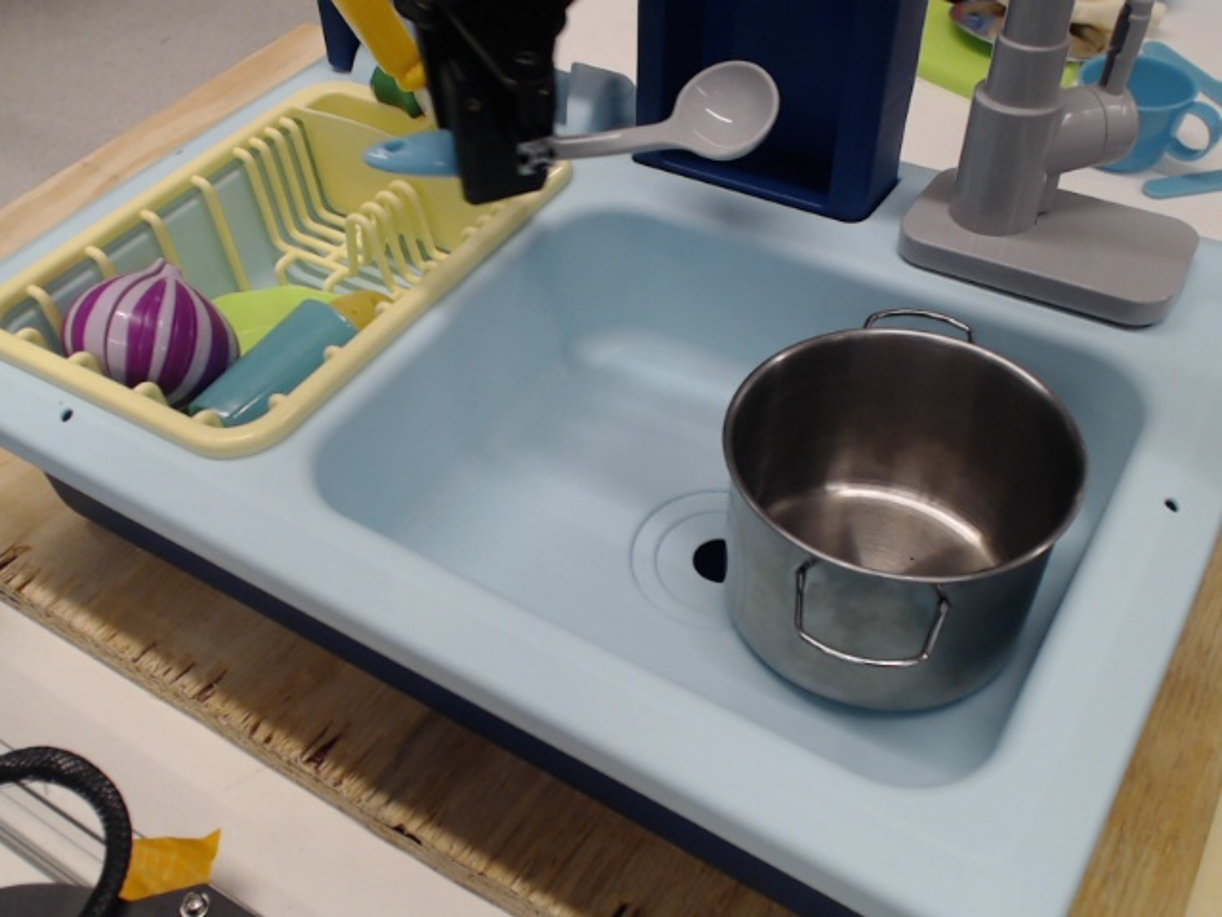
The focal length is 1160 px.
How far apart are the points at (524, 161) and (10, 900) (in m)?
0.22
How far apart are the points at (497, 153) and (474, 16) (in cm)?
4.6
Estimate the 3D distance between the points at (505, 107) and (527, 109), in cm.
1.5
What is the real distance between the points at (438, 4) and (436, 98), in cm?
4.8
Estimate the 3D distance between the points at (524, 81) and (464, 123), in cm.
3.6
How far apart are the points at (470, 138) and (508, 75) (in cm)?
3.7
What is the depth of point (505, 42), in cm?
29.6
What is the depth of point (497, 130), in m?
0.32
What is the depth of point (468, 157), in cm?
32.9
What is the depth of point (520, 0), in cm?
30.8
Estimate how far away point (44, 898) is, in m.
0.26
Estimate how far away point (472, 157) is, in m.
0.33
